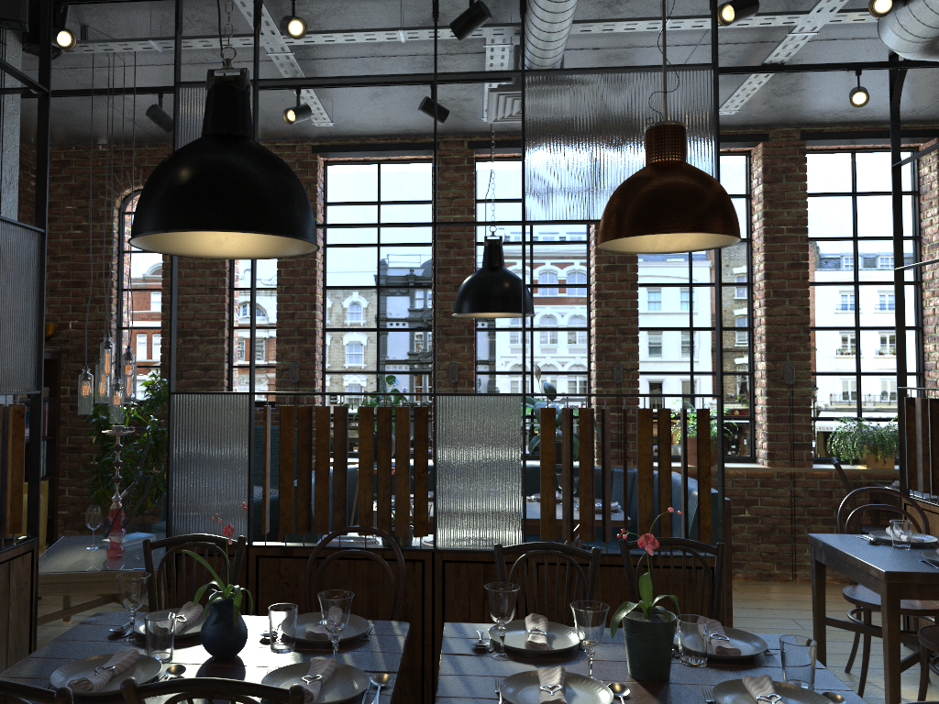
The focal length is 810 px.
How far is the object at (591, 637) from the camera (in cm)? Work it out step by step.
Endpoints: (574, 601), (592, 676)
True span ≈ 19.7 cm
Span in the image = √((592 − 574)² + (676 − 601)²) = 77 px
Distance = focal length × true span ÷ span in the image = 810 × 19.7 ÷ 77 = 207.2 cm
